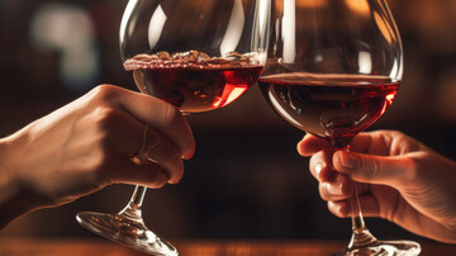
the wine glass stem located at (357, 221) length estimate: 7 cm
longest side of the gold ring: 2 cm
